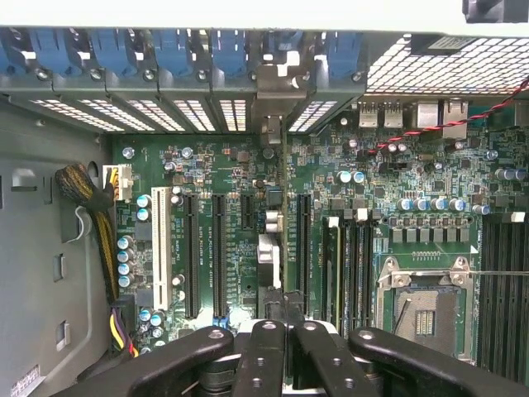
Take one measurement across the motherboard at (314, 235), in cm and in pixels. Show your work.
Real size ~ 30.7 cm
Edges: (117, 226), (523, 245)
Size in the image = sqrt((523 - 117)**2 + (245 - 226)**2) = 406 px
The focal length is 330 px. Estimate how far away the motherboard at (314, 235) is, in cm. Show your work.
Distance from the camera = focal length * real size / size in the image = 330 * 30.7 / 406 = 25.0 cm
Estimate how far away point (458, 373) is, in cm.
8.1
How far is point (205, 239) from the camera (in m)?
0.238
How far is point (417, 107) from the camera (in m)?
0.213
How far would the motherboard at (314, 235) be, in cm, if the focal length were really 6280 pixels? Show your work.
Distance from the camera = focal length * real size / size in the image = 6280 * 30.7 / 406 = 474.9 cm
